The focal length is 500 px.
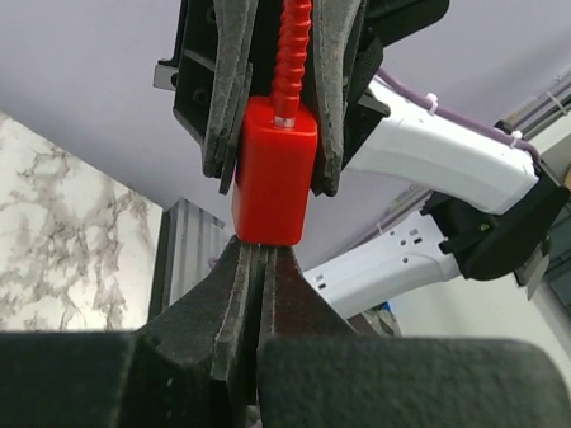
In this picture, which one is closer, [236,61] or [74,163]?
[236,61]

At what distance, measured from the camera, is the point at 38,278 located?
1.729ft

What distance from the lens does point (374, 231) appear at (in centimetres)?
86.4

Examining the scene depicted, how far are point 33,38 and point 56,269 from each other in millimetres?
292

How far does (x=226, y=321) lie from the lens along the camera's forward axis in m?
0.083

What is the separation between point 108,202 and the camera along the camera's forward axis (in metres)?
0.679

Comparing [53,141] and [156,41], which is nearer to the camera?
[156,41]

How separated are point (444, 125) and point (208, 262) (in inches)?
18.78

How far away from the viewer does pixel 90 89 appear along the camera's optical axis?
2.160ft

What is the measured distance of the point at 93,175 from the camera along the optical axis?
0.690m

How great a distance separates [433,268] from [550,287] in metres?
2.234

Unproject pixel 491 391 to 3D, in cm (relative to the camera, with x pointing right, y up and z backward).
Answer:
(1.3, -1.1, -3.2)

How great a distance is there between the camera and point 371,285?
49.8cm

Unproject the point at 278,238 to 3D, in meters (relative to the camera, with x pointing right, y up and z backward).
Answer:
(-0.002, -0.006, -0.124)

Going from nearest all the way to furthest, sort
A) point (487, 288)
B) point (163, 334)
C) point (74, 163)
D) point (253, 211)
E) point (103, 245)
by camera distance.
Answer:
point (163, 334) < point (253, 211) < point (103, 245) < point (74, 163) < point (487, 288)

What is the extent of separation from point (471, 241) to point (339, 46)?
357 mm

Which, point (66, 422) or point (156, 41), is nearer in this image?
point (66, 422)

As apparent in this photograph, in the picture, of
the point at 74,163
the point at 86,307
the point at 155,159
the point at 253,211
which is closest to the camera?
the point at 253,211

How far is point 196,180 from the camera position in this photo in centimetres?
78.0

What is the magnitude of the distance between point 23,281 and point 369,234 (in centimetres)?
54.9

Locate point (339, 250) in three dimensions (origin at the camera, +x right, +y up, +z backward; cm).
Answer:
(9.8, -6.6, -91.5)

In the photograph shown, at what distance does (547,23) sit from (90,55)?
0.613 meters

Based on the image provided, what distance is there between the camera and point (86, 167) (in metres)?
0.692
